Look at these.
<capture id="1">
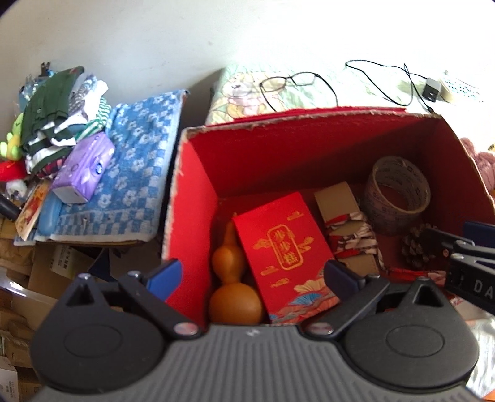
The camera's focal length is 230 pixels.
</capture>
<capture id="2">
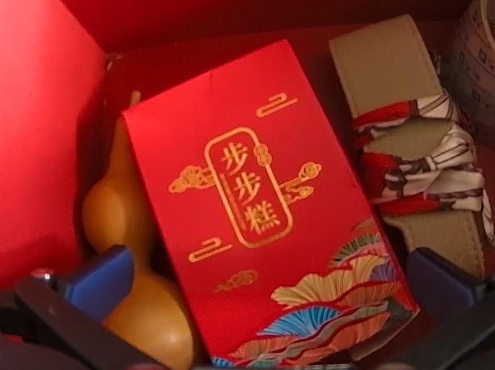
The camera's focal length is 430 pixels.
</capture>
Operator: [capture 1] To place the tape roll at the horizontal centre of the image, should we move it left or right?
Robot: left
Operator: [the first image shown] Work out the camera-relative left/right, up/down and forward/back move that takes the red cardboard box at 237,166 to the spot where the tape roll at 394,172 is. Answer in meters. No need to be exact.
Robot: right: 0.20 m, then down: 0.00 m, then forward: 0.00 m
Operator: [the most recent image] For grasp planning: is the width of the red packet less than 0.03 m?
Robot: no
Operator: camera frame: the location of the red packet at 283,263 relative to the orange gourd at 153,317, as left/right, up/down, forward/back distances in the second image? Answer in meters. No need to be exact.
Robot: right: 0.05 m, then up: 0.02 m, then forward: 0.01 m
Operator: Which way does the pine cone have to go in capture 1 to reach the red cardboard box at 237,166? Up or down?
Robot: up
